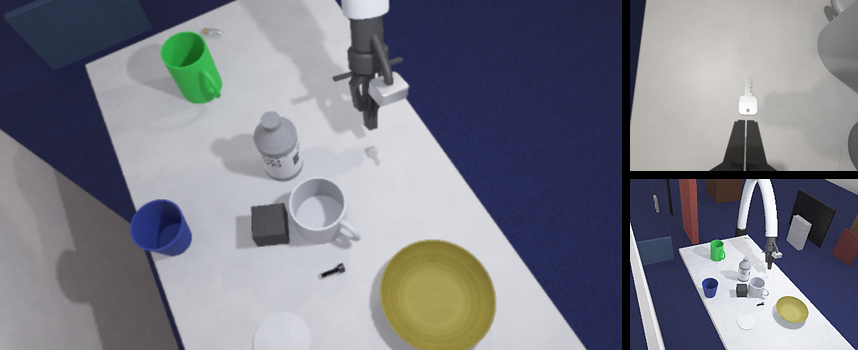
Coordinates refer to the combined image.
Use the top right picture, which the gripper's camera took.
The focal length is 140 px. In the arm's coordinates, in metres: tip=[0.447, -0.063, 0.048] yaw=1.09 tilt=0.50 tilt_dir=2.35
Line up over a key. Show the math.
Key: at (747, 100)
Going straight down, the gripper lands at: (738, 127)
Gap right in the picture: about 0.008 m
Gap up in the picture: about 0.029 m
Picture right, in the arm's axes = (cos(yaw), sin(yaw)) = (cos(1.09), sin(1.09)) = (0.462, 0.887)
Picture up, in the arm's axes = (-sin(yaw), cos(yaw)) = (-0.887, 0.462)
Move = gap right * picture right + gap up * picture up = 0.008 * (0.462, 0.887) + 0.029 * (-0.887, 0.462) = (-0.022, 0.020) m
New position = tip + move = (0.447, -0.063) + (-0.022, 0.020) = (0.425, -0.043) m
Length of the move = sqrt((-0.022)^2 + 0.020^2) = 0.030 m
Lined up before moving (within 0.02 m)? 0.030 >= 0.02, so no
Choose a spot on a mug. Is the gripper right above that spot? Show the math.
Mug: at (851, 38)
Going straight down, the gripper lands at: (738, 127)
Gap right in the picture: about 0.101 m
Gap up in the picture: about 0.088 m
Picture right, in the arm's axes = (cos(yaw), sin(yaw)) = (cos(1.09), sin(1.09)) = (0.462, 0.887)
Picture up, in the arm's axes = (-sin(yaw), cos(yaw)) = (-0.887, 0.462)
Move = gap right * picture right + gap up * picture up = 0.101 * (0.462, 0.887) + 0.088 * (-0.887, 0.462) = (-0.031, 0.130) m
New position = tip + move = (0.447, -0.063) + (-0.031, 0.130) = (0.416, 0.067) m
Length of the move = sqrt((-0.031)^2 + 0.130^2) = 0.134 m
Lined up (within 0.02 m)? 0.134 >= 0.02, so no
